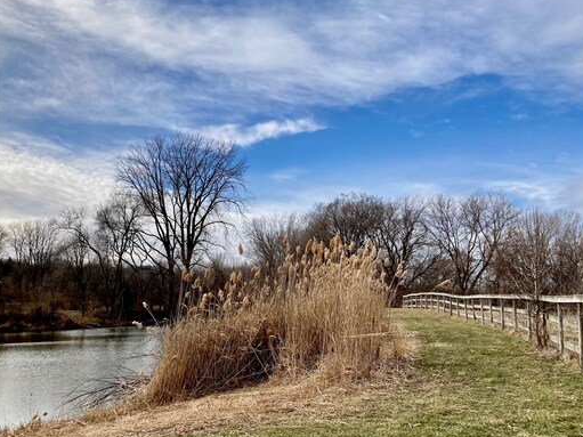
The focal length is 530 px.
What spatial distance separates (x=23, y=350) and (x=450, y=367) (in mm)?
18188

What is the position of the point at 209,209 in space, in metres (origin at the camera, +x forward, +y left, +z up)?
(41.23, 6.39, 0.68)

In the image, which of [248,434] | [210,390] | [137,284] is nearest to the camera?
[248,434]

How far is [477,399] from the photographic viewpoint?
543cm

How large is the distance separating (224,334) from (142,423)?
9.13 feet

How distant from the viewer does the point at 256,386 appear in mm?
7714

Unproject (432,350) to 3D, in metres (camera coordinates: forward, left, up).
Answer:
(8.95, -2.45, -2.30)

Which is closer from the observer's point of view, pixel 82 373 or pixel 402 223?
pixel 82 373

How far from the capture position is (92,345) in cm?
2165

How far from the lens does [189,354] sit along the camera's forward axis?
7956 mm

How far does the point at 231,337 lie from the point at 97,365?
844 cm

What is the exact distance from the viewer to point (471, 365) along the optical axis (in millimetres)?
7505

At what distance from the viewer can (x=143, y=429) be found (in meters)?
5.21

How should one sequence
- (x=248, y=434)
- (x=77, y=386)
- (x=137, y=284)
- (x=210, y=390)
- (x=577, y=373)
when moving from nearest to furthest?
(x=248, y=434), (x=577, y=373), (x=210, y=390), (x=77, y=386), (x=137, y=284)

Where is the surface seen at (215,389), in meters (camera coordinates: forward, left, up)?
(7.87, 1.15, -2.59)

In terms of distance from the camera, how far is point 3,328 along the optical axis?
30.9 meters

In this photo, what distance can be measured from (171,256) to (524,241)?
32.3 m

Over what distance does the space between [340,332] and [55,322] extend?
30.2m

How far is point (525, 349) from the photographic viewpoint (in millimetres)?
8965

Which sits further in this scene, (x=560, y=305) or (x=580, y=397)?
(x=560, y=305)

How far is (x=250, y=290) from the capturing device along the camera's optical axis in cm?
943

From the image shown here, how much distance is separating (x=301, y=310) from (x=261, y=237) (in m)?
34.3

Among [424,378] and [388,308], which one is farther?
[388,308]
